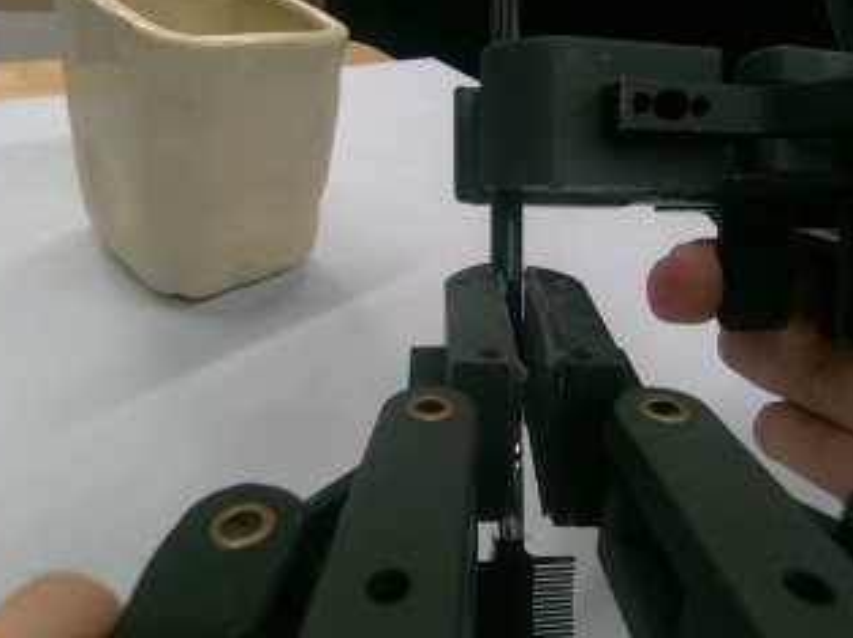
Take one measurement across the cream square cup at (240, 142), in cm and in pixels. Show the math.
Physical size ≈ 9.7 cm
Endpoints: (74, 142), (332, 142)
Apparent size = 332 − 74 = 258 px
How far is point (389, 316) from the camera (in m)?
0.269
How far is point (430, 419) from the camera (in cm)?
7.1
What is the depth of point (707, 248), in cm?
13.6
